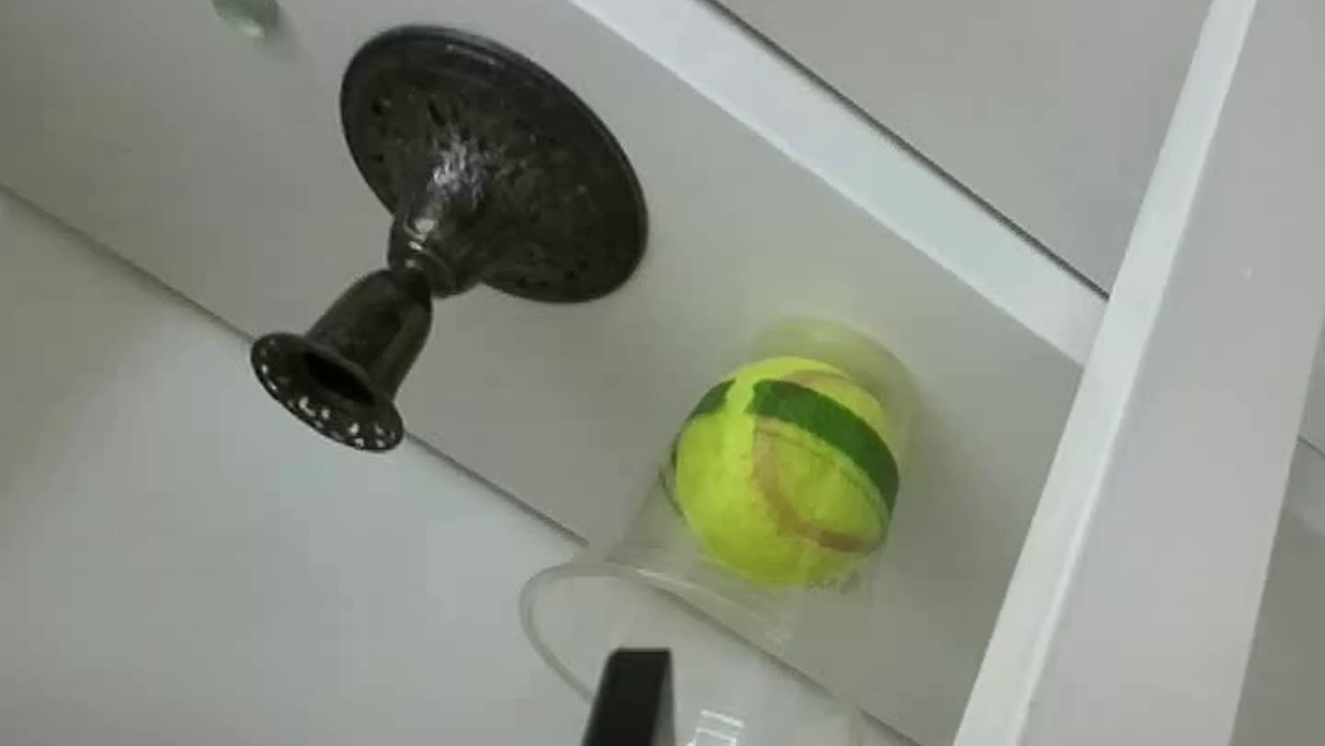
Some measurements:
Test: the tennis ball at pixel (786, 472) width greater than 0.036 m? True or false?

true

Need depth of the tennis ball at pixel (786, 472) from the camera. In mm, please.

The tennis ball at pixel (786, 472) sits about 343 mm away.

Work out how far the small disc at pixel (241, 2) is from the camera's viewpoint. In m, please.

Roughly 0.354 m.

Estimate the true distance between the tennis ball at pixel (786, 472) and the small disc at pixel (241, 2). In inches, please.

Around 7.4 in, point to point.

